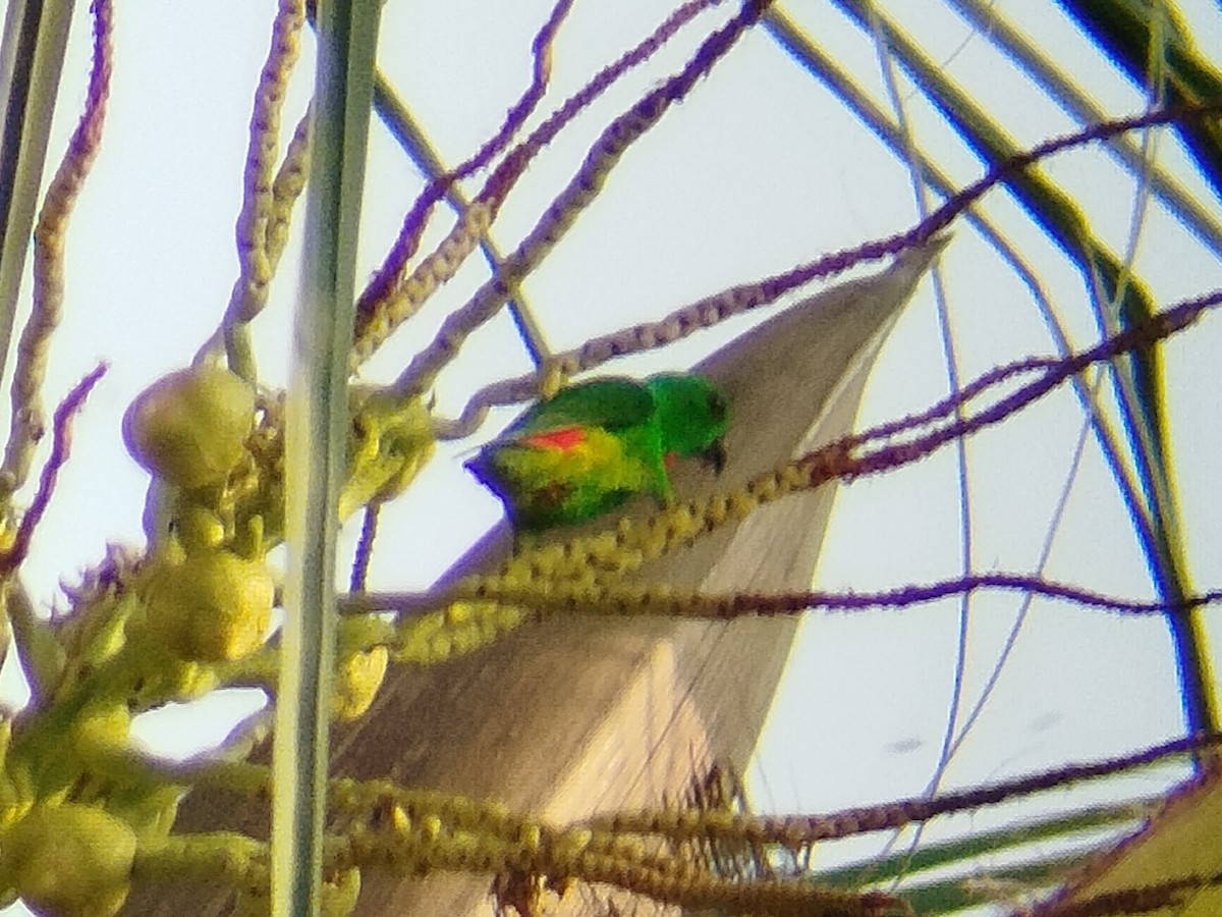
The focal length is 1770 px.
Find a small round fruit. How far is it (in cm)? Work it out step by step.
Position in the image: (210, 605)
Edges: (146, 609), (271, 601)
Size in the image = √((271 − 146)² + (609 − 601)²) = 125 px
Actual size ≈ 5.3 cm
Distance = focal length × actual size ÷ size in the image = 1770 × 5.3 ÷ 125 = 75.0 cm
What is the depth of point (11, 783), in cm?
75.9
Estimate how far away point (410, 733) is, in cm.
107.5
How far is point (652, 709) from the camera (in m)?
1.093
